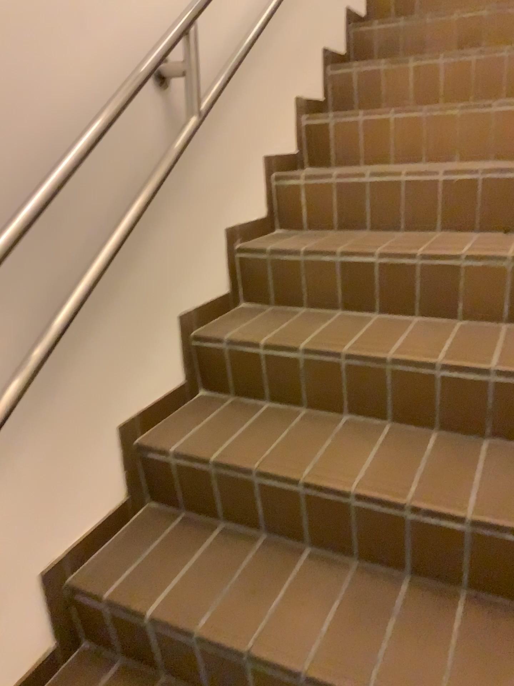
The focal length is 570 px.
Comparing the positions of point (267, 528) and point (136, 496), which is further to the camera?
point (136, 496)

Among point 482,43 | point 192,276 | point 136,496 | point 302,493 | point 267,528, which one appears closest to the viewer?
point 302,493

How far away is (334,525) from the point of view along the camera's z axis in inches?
46.1

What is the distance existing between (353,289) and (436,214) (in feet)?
1.14

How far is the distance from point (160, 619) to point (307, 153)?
1602 millimetres

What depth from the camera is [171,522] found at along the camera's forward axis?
4.35ft

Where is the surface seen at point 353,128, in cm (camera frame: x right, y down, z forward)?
(35, -75, 208)

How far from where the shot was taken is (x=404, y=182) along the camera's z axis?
5.63 feet

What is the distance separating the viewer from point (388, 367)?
130 centimetres

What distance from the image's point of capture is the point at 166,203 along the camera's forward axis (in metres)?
1.39

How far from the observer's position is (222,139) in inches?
63.3

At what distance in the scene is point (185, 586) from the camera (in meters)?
1.15

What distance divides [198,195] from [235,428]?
2.03ft

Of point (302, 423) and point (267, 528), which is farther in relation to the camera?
point (302, 423)

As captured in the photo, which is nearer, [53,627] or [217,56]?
[53,627]

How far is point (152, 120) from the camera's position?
1311mm

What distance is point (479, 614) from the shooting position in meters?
1.04

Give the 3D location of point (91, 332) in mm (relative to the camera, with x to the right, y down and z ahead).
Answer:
(-342, -7, 1193)

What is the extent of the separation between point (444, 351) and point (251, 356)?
0.47 metres

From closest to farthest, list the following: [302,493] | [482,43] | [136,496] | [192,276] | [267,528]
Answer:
[302,493], [267,528], [136,496], [192,276], [482,43]

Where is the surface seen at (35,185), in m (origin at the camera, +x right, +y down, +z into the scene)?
(-0.40, -0.27, 1.03)

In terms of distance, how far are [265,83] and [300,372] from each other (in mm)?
972

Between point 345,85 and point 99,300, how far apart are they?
61.0 inches
